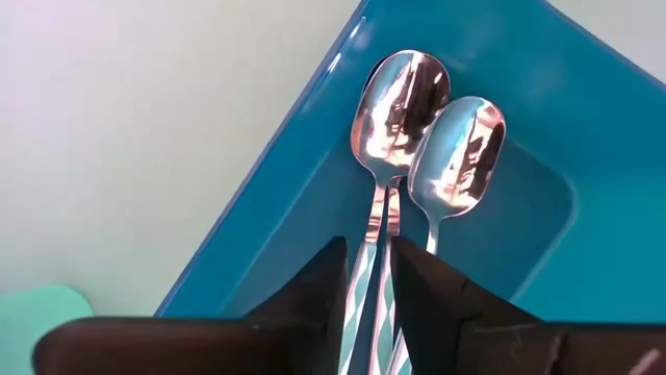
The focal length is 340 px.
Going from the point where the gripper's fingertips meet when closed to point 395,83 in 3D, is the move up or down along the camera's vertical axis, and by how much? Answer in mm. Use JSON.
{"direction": "up", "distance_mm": 59}

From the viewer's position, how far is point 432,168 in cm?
13.1

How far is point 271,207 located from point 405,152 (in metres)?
0.063

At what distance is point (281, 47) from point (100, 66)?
0.280ft

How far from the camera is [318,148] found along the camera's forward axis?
148 millimetres

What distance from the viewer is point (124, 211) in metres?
0.158

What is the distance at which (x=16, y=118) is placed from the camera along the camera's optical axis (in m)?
0.158

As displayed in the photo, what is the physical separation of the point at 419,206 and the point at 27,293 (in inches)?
7.45

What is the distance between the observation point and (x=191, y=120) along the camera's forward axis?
155 millimetres

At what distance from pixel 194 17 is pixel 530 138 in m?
0.159

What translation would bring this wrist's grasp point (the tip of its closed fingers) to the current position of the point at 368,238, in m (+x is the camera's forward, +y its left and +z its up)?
(0.035, -0.004, -0.001)

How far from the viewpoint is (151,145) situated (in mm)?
156

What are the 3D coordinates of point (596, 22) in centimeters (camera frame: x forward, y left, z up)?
(14.6, -11.5, 7.4)

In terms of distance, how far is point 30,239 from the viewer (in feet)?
0.525

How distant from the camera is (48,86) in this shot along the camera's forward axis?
15.6cm

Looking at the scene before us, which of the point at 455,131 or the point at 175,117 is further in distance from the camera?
the point at 175,117

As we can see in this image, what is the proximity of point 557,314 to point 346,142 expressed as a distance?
0.111 meters

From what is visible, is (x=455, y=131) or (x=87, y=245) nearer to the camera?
(x=455, y=131)

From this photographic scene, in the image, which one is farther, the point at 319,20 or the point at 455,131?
the point at 319,20

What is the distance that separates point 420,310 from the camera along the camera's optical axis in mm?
77

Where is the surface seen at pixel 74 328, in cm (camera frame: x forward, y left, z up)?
(3.5, 2.7, -1.4)

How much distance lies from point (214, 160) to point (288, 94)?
0.046 m

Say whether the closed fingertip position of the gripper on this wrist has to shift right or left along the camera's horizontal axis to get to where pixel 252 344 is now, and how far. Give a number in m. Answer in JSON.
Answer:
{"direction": "left", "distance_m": 0.019}

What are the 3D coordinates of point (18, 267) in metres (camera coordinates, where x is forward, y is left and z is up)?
(0.161, 0.153, -0.037)

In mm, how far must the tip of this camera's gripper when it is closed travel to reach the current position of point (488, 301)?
49
